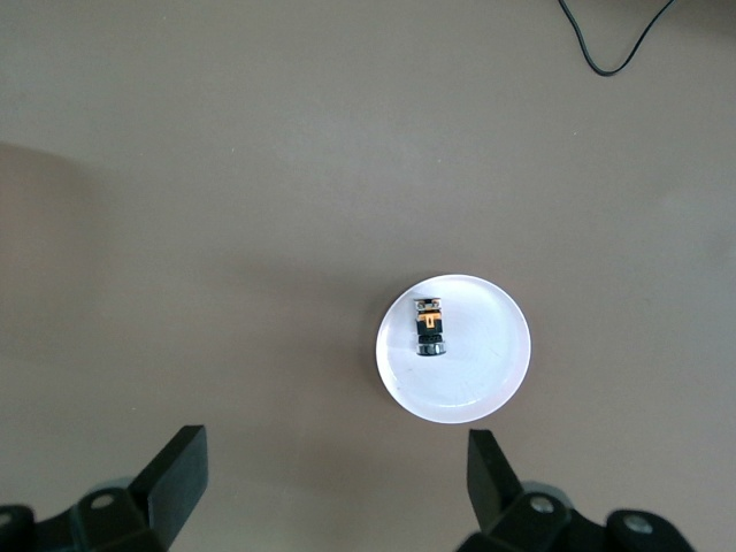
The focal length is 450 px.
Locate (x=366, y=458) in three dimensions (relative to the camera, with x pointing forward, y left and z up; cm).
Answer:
(57.4, 0.6, -23.3)

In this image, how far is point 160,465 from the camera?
0.402ft

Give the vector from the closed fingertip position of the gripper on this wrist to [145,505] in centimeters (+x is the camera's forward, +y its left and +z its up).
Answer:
(-5.2, 4.6, 0.2)

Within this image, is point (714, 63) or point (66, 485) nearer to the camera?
point (714, 63)

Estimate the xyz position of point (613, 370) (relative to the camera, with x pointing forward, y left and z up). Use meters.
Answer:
(0.555, -0.305, -0.117)

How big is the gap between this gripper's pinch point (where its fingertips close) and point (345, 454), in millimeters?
443

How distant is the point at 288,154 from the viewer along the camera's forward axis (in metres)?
0.52

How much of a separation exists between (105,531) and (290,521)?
562mm

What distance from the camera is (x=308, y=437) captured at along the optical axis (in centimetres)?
57.0

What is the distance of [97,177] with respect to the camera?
525 mm

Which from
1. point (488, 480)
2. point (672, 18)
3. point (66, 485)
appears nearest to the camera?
point (488, 480)

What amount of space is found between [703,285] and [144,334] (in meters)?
0.69

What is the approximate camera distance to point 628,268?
0.54 metres

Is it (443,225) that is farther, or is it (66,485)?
(66,485)

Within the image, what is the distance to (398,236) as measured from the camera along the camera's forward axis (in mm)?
533

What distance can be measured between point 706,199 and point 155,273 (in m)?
0.67

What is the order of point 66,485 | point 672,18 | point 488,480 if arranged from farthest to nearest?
point 66,485 > point 672,18 > point 488,480

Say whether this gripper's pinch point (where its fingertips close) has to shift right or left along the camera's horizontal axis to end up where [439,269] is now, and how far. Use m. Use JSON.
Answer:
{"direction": "right", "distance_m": 0.094}

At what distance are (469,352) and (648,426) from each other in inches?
9.98

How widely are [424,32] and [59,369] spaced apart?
606 millimetres

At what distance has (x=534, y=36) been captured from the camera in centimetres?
49.9

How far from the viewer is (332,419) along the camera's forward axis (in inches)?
22.30

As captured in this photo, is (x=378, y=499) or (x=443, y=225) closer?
(x=443, y=225)

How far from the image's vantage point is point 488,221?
529 millimetres

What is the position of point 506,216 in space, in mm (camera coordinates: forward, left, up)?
(528, -161, 73)

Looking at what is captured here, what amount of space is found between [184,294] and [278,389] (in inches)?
6.50

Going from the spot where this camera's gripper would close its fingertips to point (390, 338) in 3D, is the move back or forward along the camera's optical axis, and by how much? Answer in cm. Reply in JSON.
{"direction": "forward", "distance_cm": 38.2}
